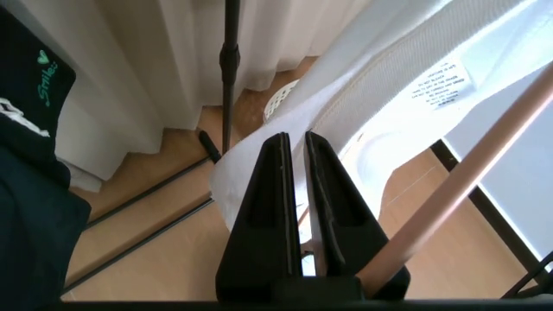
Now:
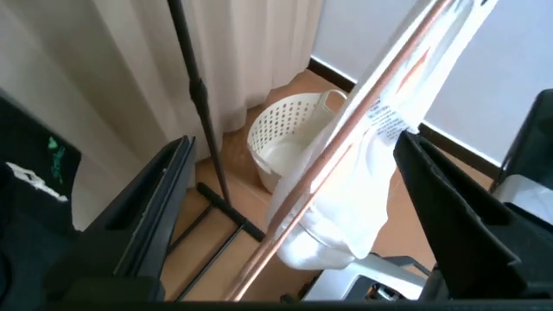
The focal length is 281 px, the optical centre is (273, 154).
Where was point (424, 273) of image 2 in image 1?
hidden
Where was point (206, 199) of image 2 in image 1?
[204, 149]
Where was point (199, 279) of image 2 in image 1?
[173, 225]
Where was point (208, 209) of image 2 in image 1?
[203, 161]
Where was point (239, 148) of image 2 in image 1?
[253, 108]
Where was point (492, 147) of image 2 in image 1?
[505, 198]
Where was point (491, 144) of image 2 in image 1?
[505, 195]
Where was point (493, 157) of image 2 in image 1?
[501, 208]
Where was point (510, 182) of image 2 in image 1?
[543, 303]
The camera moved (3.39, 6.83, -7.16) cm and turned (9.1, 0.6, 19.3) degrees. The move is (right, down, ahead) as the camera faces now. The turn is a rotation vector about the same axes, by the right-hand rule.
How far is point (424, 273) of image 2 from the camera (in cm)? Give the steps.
Same point in image 1: hidden, so can't triangulate
Depth by eye: about 95.8 cm
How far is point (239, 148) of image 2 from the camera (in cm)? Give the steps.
Same point in image 1: (253, 108)
Lens distortion: small
With the camera's turn undone = (253, 108) rotated by (-9.1, -0.6, -19.3) degrees = (244, 162)
Shift in y = 162 - 148 = 14 px
Pixels from centre = 162 - 154 = 8 px
Depth = (focal length * move down - pixels from centre * move ahead) / shift = (281 * 6.83 - 8 * (-7.16)) / 14 = (1919.23 - (-57.28)) / 14 = 1976.51 / 14 = 141.2 cm
